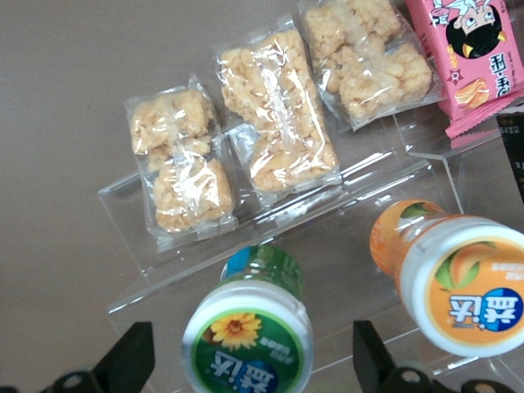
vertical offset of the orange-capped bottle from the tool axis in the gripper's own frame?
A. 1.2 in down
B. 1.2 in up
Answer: B
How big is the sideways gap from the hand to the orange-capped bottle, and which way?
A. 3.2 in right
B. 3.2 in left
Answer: A
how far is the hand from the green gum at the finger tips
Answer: 0.7 in
